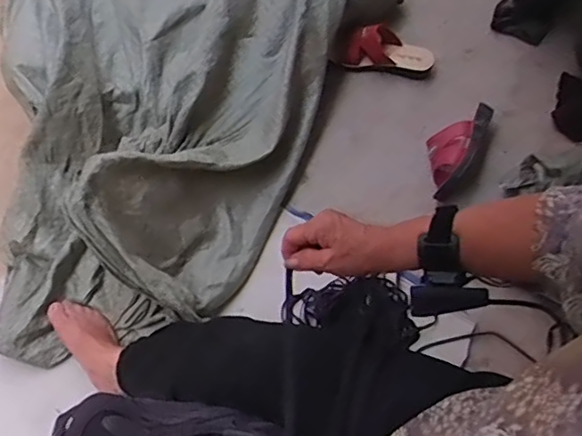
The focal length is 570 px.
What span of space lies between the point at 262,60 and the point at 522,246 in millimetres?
783

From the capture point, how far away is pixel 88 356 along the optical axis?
90.8 centimetres

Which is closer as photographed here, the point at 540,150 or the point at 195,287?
the point at 195,287

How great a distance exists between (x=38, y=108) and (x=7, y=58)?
15.8 cm

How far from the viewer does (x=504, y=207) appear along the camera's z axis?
50.6 cm

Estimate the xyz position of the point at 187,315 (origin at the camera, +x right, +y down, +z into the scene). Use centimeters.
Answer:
(-16.4, 15.5, 90.9)

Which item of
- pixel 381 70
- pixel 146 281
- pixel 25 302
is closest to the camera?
pixel 146 281

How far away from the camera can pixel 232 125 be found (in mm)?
1115

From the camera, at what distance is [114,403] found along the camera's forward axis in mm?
575

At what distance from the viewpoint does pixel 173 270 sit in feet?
3.310

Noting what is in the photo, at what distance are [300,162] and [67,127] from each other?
17.36 inches

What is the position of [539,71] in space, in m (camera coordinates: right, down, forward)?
(0.563, -0.332, 1.298)

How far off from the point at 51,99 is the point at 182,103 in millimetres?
225

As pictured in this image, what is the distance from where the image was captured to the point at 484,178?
1227mm

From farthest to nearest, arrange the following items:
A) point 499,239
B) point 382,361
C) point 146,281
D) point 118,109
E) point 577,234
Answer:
point 118,109 → point 146,281 → point 382,361 → point 499,239 → point 577,234

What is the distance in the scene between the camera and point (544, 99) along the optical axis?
4.193 feet

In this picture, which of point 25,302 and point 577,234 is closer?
point 577,234

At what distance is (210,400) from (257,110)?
0.634 m

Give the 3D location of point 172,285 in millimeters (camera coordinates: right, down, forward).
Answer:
(-190, 108, 919)

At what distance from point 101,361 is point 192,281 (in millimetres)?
204

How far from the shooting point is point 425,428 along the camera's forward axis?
517 mm

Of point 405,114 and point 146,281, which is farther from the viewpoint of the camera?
point 405,114

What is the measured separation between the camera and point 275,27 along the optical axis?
46.19 inches
